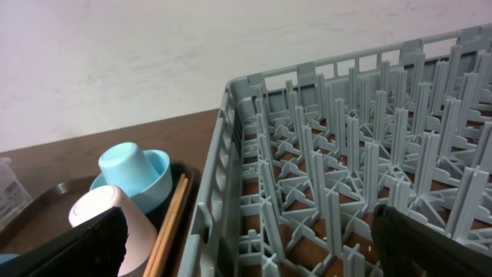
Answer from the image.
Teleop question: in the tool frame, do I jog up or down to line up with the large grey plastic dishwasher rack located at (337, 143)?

down

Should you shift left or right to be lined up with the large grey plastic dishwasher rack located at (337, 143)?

right

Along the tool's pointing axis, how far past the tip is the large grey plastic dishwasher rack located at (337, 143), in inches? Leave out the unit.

10.6

